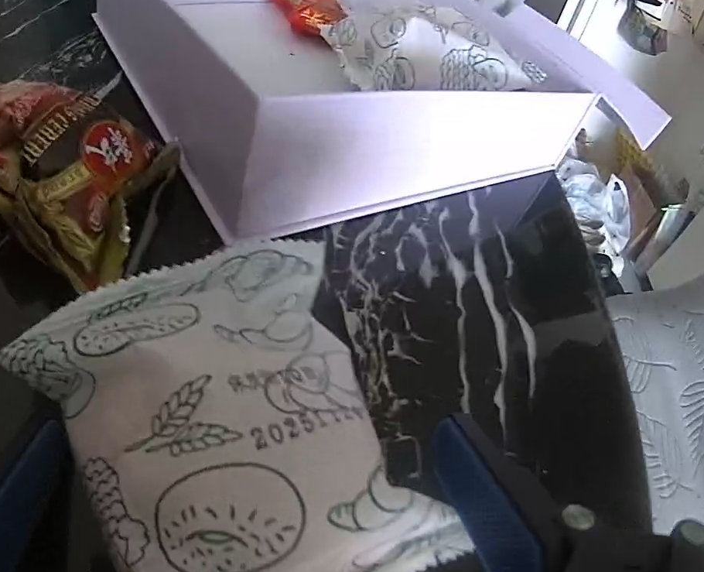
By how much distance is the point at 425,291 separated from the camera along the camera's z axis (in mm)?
179

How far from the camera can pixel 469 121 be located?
0.181 metres

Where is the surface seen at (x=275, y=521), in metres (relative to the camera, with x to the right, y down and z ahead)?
(-0.012, 0.041, 0.075)

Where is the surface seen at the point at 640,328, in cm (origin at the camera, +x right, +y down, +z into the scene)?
(44.8, 6.4, 63.1)

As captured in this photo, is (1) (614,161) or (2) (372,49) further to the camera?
(1) (614,161)

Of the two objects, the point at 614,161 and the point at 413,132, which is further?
the point at 614,161

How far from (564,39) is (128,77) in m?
0.466

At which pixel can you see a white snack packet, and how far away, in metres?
(220, 458), 0.080 metres

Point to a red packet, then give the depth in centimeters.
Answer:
(308, 2), 27.5 centimeters

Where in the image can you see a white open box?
[370,147]

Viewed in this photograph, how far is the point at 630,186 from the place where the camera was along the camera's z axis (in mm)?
1714

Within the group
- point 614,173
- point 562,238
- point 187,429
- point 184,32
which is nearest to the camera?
point 187,429

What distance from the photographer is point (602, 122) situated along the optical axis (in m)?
1.944

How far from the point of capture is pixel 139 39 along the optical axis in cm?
18.3

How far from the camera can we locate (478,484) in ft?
0.309

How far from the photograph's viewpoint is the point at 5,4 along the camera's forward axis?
9.56 inches

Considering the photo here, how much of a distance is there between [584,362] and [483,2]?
0.493m

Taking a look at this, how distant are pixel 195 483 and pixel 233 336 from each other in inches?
1.31

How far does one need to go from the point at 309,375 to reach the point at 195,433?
0.026 m

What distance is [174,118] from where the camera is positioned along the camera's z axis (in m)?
0.173
